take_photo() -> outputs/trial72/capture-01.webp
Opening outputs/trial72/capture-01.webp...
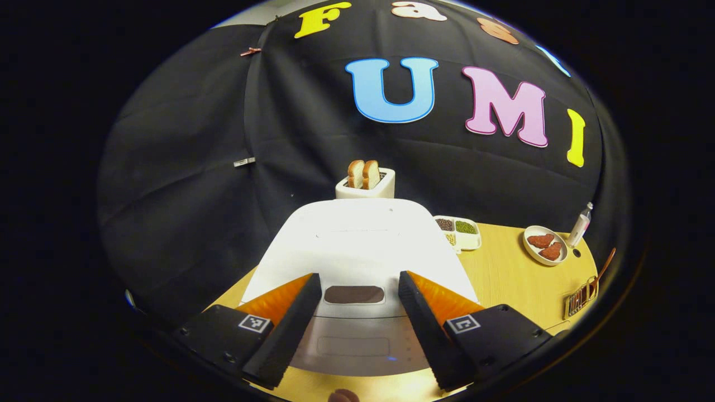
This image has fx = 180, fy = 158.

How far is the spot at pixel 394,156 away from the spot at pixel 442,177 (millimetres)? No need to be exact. approx. 189mm
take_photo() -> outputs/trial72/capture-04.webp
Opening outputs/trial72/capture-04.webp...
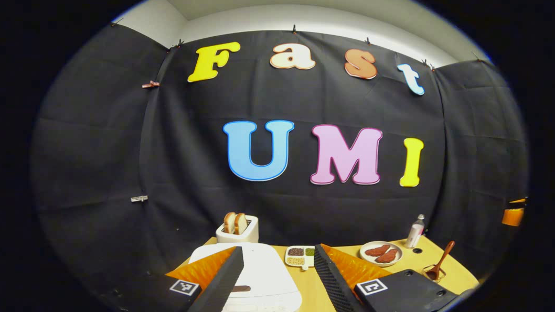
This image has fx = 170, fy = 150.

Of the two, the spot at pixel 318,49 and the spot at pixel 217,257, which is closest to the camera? the spot at pixel 217,257
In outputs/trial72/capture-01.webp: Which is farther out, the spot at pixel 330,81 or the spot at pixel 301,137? the spot at pixel 301,137
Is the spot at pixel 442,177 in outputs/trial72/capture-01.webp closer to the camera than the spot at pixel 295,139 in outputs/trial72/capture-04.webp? yes
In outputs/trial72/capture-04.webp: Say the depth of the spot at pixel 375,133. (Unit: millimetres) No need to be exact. approx. 729mm
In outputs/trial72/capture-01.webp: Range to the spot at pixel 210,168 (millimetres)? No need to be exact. approx. 554mm
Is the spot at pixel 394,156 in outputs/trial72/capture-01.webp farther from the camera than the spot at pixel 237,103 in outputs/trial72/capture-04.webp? no
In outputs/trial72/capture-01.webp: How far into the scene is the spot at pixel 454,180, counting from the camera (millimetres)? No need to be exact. approx. 557mm
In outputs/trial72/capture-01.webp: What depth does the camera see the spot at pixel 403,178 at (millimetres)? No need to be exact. approx. 622mm
